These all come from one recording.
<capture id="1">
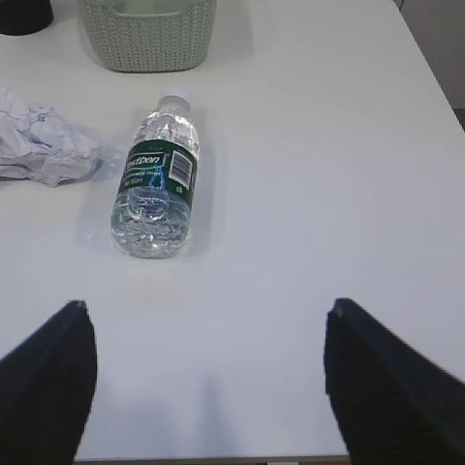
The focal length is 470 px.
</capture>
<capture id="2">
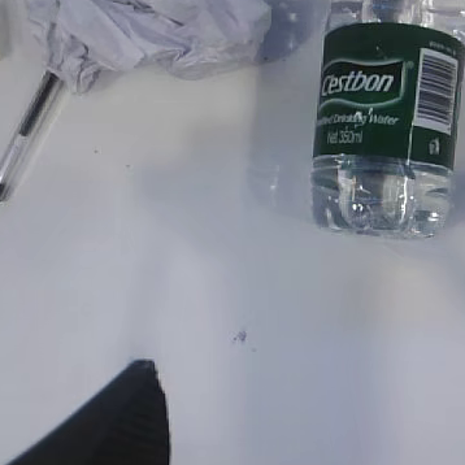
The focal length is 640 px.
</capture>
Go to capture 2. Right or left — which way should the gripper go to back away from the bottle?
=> left
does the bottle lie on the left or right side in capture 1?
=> left
